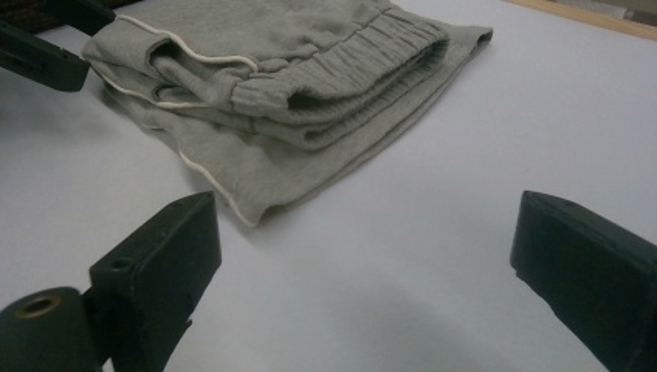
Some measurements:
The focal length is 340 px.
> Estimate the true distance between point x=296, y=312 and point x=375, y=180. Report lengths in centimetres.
~7.9 centimetres
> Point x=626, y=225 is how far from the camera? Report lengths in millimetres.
~156 millimetres
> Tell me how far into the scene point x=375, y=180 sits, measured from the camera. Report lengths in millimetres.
~178 millimetres
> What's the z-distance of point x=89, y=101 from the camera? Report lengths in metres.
~0.230 metres
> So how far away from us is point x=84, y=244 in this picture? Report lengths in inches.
~6.1 inches
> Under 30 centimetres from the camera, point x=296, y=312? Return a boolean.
true
